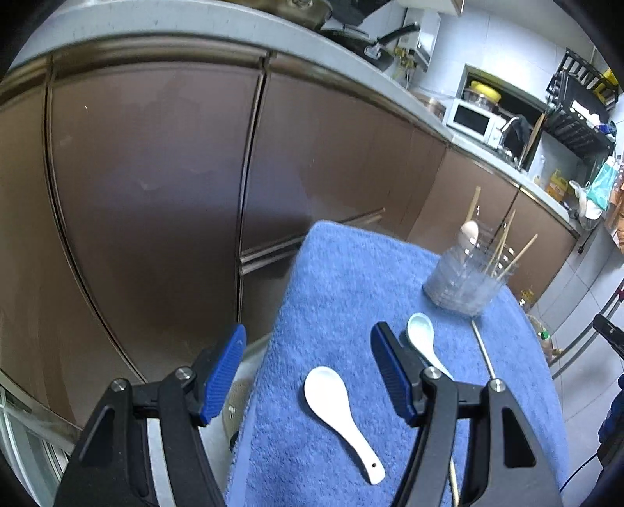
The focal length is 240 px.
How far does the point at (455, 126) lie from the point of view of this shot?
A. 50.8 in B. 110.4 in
A.
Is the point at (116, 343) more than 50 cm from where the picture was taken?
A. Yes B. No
B.
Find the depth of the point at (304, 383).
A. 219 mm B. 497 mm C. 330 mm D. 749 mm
A.
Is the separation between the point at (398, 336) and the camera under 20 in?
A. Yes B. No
A.
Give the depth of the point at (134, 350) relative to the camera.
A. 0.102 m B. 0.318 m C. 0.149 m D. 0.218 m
B.
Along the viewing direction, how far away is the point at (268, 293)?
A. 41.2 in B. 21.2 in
B.
